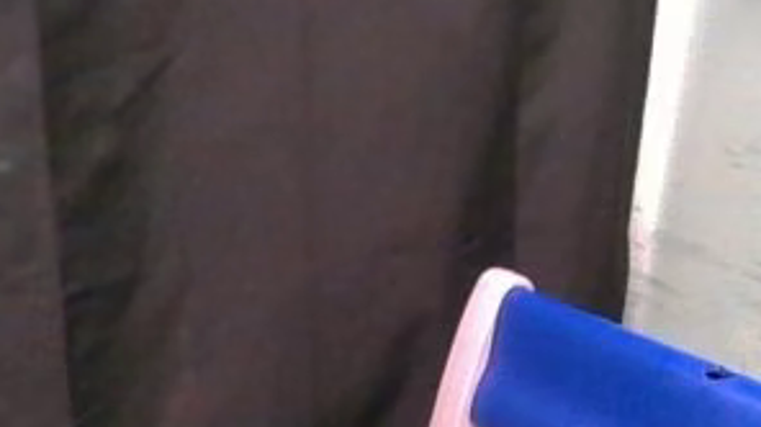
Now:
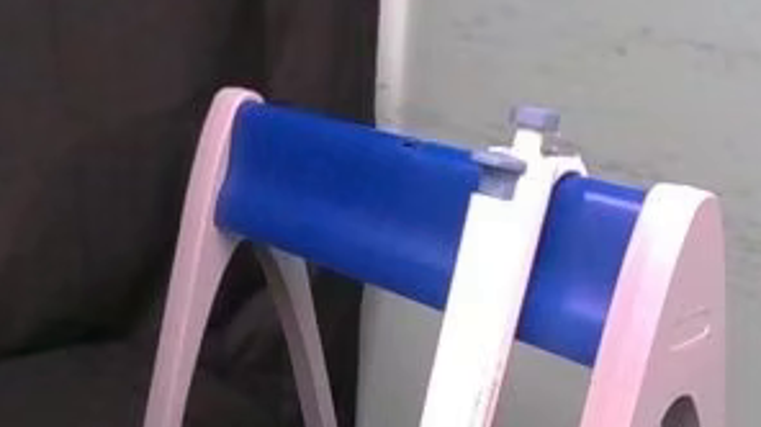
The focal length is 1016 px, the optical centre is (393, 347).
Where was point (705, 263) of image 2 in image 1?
out of view
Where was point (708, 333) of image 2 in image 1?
out of view
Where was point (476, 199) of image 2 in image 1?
out of view
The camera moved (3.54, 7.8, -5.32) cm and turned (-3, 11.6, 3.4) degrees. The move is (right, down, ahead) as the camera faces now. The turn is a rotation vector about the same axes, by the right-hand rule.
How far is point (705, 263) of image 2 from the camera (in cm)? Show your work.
Match in image 1: out of view, so can't triangulate
Depth ≈ 37.5 cm
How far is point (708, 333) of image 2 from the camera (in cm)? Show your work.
Match in image 1: out of view, so can't triangulate
Depth ≈ 39.4 cm
